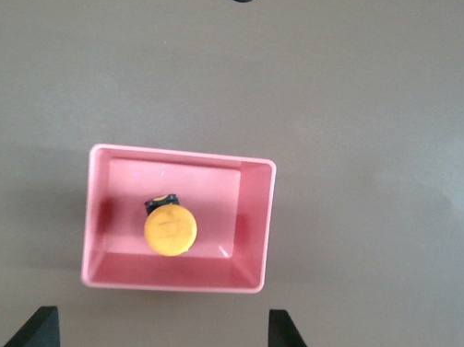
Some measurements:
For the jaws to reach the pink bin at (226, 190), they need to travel 48 mm to the right, 35 mm up and 191 mm forward.
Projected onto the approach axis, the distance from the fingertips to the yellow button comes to 103 mm.
